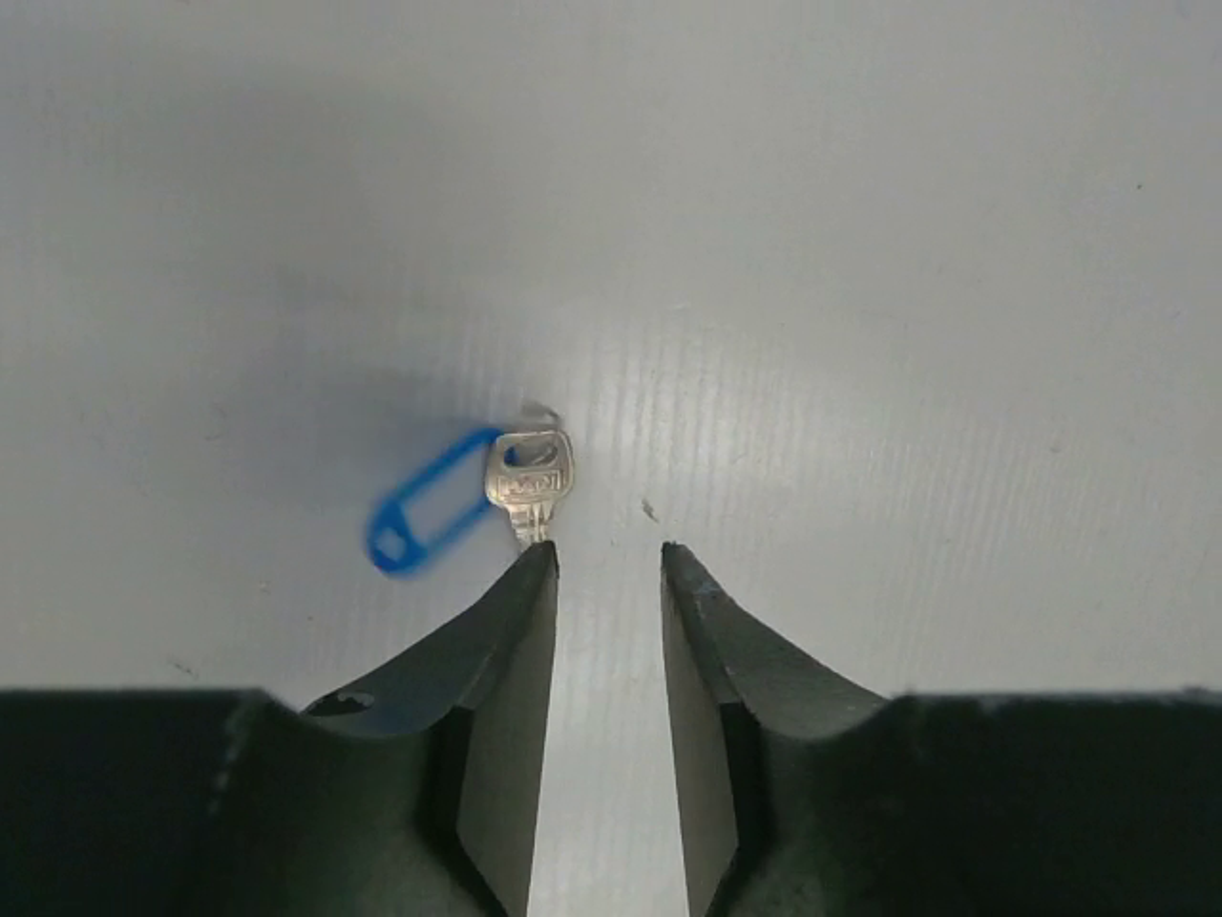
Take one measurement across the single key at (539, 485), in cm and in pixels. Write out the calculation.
Actual size ~ 2.3 cm
Edge pixels: (485, 485), (569, 485)
Size in pixels = 569 - 485 = 84 px
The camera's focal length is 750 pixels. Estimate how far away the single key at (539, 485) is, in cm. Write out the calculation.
Depth = focal length * actual size / size in pixels = 750 * 2.3 / 84 = 20.5 cm
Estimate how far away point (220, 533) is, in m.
0.19
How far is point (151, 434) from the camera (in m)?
0.18
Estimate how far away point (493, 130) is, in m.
0.19
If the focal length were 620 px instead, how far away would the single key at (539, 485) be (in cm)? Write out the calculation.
Depth = focal length * actual size / size in pixels = 620 * 2.3 / 84 = 17.0 cm
